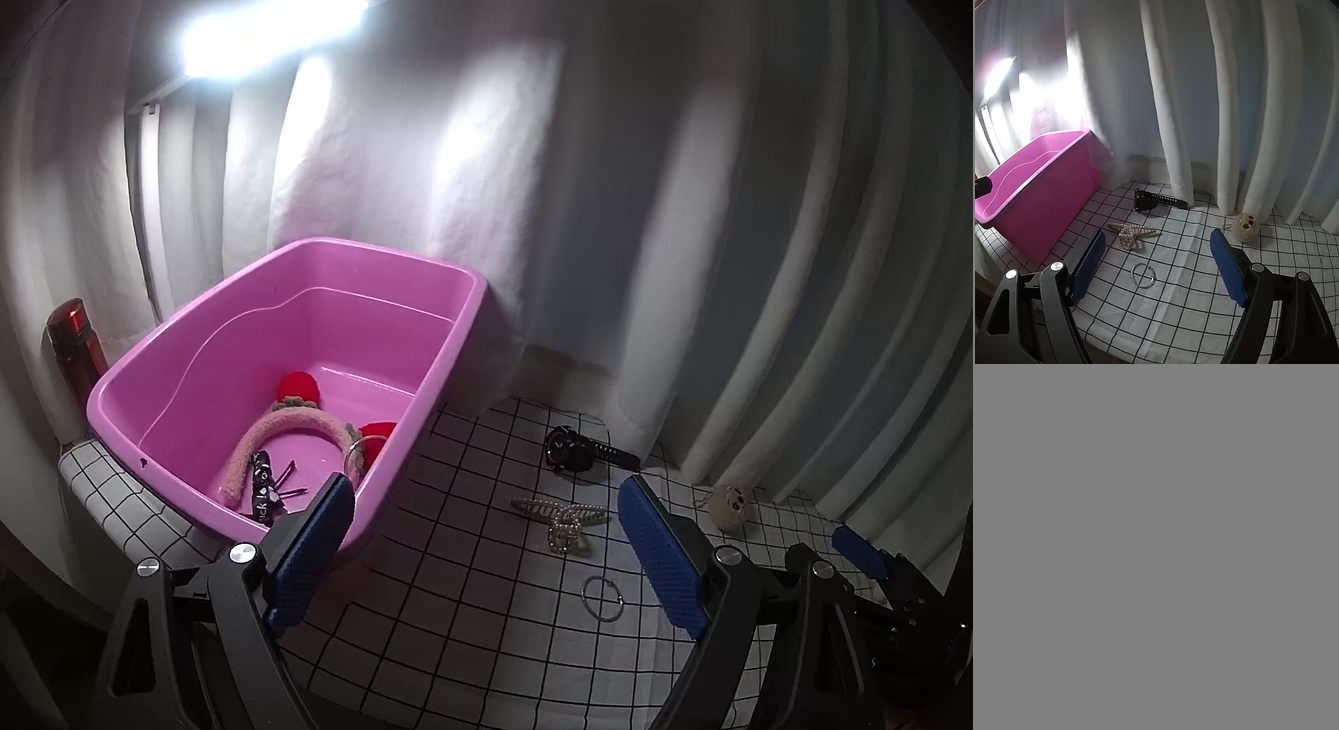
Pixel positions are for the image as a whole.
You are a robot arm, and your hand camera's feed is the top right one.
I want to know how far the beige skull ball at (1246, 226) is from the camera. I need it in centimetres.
32.9 cm.
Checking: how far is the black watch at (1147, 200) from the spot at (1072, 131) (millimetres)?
Best guess: 301 mm.
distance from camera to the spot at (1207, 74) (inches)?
The depth is 10.2 in.
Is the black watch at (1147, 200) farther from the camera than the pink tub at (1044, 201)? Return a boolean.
True
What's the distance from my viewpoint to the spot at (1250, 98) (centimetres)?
That's 29.8 cm.
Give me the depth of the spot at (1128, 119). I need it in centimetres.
About 43.7 cm from the camera.
